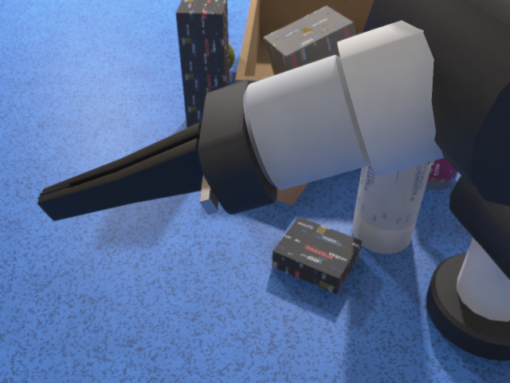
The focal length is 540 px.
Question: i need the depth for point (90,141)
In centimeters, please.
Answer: 85.1 centimetres, roughly.

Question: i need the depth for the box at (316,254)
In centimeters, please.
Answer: 63.0 centimetres, roughly.

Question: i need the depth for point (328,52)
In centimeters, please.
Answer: 78.6 centimetres, roughly.

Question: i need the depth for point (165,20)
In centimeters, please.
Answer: 120.8 centimetres, roughly.

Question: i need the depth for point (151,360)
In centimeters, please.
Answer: 55.6 centimetres, roughly.

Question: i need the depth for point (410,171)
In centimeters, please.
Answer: 58.6 centimetres, roughly.

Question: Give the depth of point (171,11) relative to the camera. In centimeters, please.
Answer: It's roughly 124.6 centimetres from the lens.

